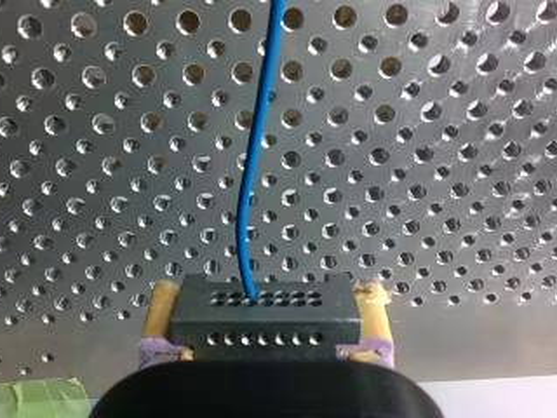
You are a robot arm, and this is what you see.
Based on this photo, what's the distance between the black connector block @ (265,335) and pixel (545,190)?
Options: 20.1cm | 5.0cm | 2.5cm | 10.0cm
20.1cm
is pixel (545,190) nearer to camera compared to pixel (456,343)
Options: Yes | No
Yes
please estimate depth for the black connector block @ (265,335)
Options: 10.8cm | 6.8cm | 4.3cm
10.8cm
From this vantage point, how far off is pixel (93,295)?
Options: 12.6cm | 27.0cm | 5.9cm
27.0cm
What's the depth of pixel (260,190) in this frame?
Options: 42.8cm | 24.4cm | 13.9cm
24.4cm
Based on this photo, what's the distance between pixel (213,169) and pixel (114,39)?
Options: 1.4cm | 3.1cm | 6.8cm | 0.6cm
6.8cm
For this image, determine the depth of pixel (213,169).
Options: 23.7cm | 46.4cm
23.7cm
